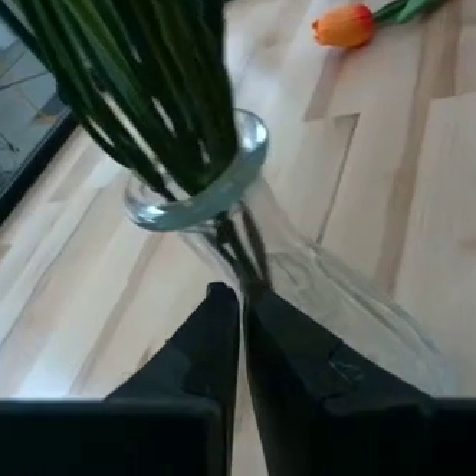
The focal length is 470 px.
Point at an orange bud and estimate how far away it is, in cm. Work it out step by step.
Position in the image: (345, 25)
Opposite edges: (312, 26), (374, 26)
Apparent size = 374 - 312 = 62 px
True size ≈ 4.6 cm
Distance from the camera = focal length * true size / apparent size = 470 * 4.6 / 62 = 34.9 cm
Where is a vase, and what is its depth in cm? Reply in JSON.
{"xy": [355, 309], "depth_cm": 21.6}
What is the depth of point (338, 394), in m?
0.06
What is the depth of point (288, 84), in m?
0.39
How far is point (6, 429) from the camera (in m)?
0.04
